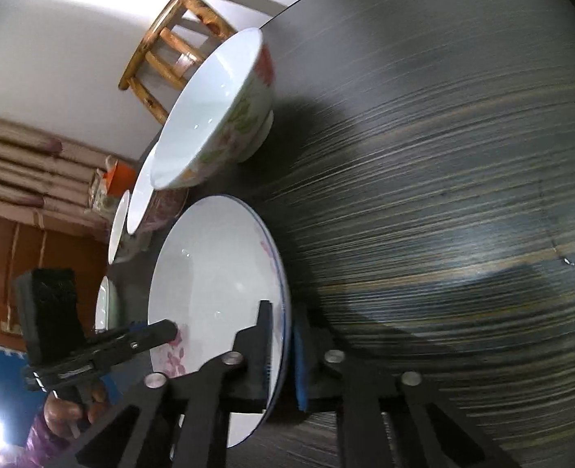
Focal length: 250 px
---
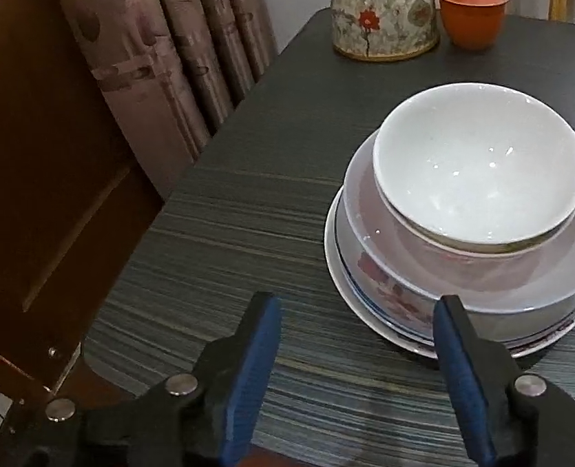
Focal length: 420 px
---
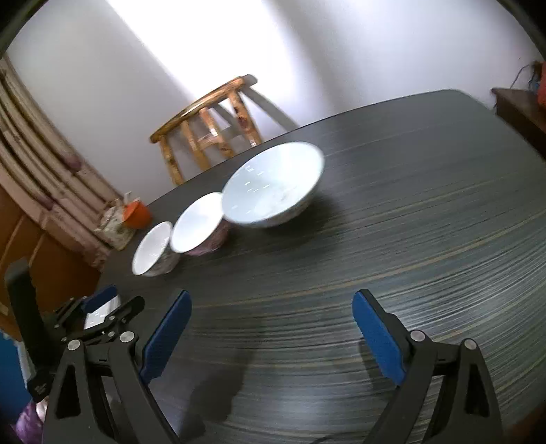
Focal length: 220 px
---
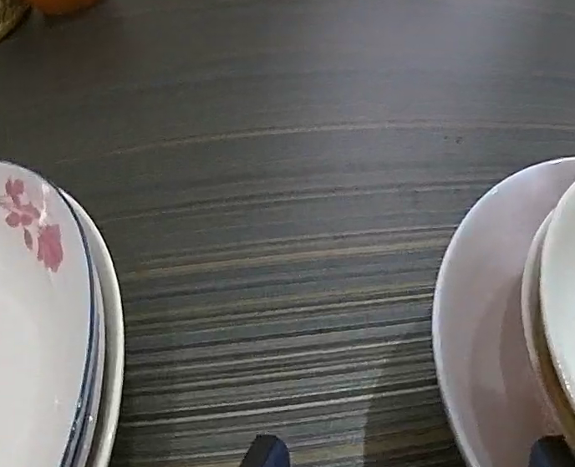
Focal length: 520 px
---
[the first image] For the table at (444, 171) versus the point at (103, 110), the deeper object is the point at (103, 110).
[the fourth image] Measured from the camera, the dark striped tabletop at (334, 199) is 216 mm away.
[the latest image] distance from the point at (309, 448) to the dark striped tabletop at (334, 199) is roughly 105 mm
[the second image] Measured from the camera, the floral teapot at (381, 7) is 402 mm away.
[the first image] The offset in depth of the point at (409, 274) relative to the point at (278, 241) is -57 mm.
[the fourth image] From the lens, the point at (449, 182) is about 221 mm away.
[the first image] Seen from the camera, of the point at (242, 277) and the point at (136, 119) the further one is the point at (136, 119).
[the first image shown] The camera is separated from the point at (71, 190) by 759 mm.
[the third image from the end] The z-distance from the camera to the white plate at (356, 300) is 227 mm.
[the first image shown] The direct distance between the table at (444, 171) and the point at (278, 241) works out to 101 mm.
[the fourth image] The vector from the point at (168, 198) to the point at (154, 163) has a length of 25 mm.
